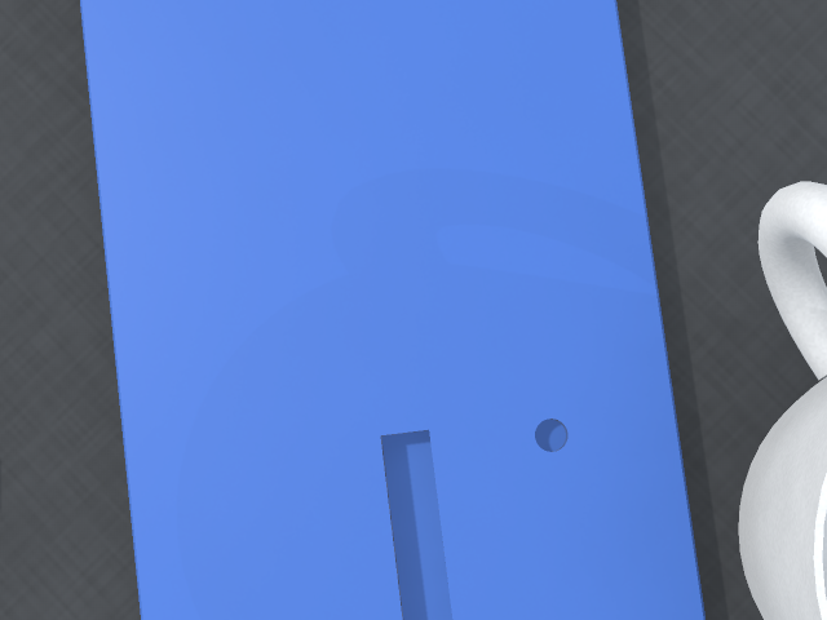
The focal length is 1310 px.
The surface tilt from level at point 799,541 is 89 deg.
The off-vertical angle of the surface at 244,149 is 90 deg.
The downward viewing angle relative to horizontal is 84 deg.
